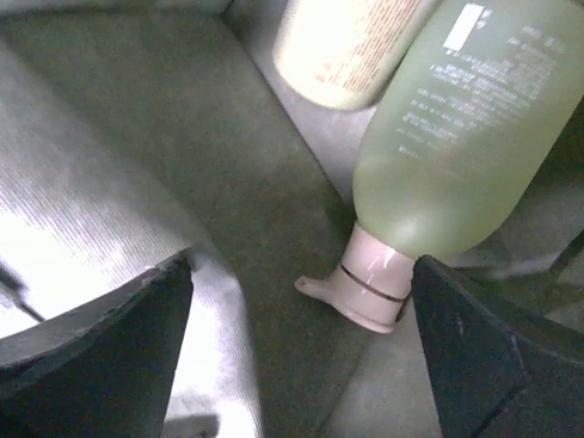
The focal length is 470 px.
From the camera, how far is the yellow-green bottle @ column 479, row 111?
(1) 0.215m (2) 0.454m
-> 1
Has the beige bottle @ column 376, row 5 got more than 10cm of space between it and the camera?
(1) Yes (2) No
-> 1
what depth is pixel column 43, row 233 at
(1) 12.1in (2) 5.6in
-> 2
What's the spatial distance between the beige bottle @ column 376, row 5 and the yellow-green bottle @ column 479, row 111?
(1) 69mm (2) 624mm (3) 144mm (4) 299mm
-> 1
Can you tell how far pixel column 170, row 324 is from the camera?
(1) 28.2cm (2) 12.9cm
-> 2
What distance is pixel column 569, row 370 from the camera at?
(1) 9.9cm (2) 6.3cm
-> 2
